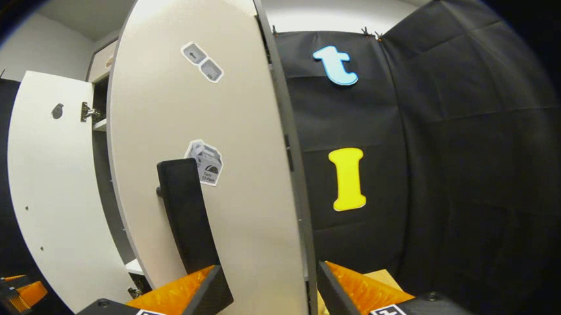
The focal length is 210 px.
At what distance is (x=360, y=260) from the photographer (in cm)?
94.8

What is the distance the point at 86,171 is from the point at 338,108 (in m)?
1.046

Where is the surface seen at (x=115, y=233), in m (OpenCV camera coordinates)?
(-0.448, 0.225, 0.403)

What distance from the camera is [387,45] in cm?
96.1

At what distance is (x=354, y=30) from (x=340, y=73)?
519 millimetres

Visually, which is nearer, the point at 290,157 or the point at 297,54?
the point at 290,157

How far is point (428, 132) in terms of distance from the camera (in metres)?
0.802

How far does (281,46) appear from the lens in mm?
1018

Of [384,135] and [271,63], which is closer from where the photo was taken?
[271,63]

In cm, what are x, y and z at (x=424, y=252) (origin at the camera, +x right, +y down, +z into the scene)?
(78.0, 53.5, 79.6)

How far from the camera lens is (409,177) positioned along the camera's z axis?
3.131ft

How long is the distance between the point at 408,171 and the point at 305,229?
915 millimetres

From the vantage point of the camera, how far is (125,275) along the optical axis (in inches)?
14.17

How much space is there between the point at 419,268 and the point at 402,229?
29.0 cm

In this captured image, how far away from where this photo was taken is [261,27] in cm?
32.6

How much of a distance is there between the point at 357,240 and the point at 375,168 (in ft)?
1.424

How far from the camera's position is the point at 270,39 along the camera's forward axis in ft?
1.075

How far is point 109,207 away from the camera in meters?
0.409

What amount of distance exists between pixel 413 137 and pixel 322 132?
19.04 inches

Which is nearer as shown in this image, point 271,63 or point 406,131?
point 271,63

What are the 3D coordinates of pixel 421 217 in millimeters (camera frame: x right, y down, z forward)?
(739, 326, 858)
